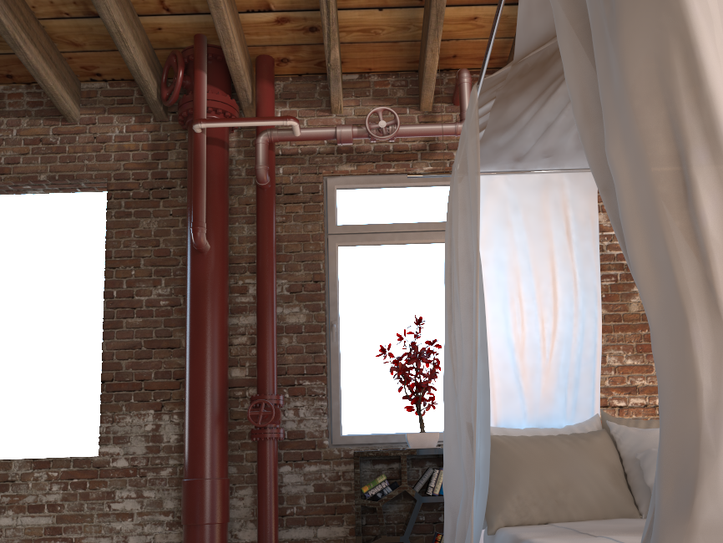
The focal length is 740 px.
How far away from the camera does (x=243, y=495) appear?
14.4 feet

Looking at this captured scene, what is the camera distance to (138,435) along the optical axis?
14.7 ft

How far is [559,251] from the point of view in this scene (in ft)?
11.2

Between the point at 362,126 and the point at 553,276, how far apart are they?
1.75 m

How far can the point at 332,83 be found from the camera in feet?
15.5

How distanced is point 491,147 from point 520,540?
1.79 metres

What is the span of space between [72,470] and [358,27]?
127 inches

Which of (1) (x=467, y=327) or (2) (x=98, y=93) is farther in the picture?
(2) (x=98, y=93)

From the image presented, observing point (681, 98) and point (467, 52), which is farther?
point (467, 52)

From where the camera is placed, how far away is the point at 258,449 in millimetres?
4236

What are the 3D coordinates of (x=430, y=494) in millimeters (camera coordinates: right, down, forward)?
(398, 1268, 4091)

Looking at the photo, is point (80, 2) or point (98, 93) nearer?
point (80, 2)

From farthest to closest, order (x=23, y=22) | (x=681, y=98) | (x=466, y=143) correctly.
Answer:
(x=23, y=22), (x=466, y=143), (x=681, y=98)

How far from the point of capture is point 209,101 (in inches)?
185

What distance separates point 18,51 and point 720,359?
4330 mm

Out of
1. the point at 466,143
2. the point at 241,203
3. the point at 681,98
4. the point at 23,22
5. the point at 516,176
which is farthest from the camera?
the point at 241,203

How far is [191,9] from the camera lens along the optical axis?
4.49 m

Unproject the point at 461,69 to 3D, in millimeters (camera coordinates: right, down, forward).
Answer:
(614, -1239, 4724)

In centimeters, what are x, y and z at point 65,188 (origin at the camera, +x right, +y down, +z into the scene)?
(-200, -55, 512)

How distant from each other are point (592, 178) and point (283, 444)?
2362 millimetres

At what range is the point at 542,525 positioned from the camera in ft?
9.02

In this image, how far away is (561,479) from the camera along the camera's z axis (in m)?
2.82

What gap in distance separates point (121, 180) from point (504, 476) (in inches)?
131
